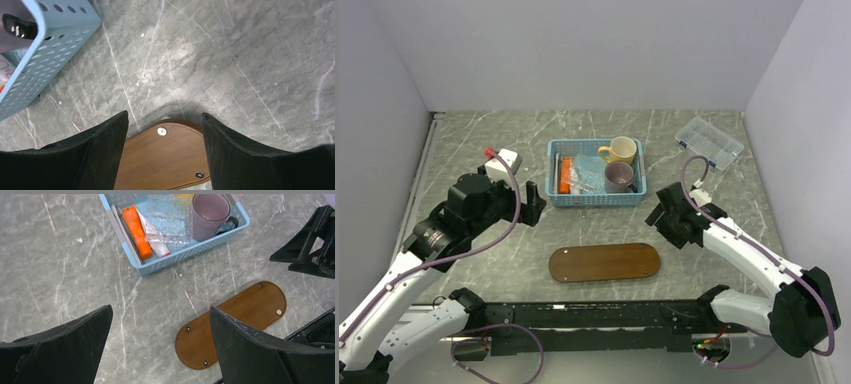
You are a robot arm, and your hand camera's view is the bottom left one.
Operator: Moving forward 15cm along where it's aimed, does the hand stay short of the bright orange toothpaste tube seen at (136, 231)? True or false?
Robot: true
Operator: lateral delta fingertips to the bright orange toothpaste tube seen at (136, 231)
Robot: Approximately 70mm left.
